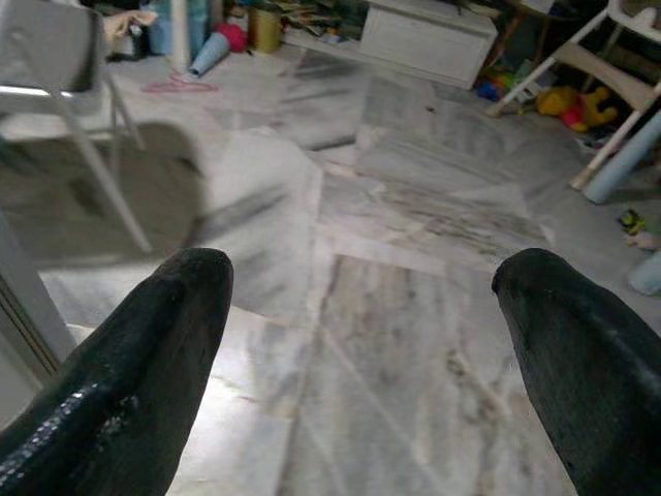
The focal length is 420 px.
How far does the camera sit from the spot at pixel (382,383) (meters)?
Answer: Looks like 0.89 m.
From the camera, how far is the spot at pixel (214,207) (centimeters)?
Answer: About 113 cm from the camera.
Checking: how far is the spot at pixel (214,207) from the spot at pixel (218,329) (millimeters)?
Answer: I get 1078 mm.
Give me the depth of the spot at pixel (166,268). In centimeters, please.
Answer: That's 8 cm.
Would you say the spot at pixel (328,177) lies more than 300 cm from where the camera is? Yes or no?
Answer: no
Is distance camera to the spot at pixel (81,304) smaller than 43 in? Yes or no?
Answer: yes
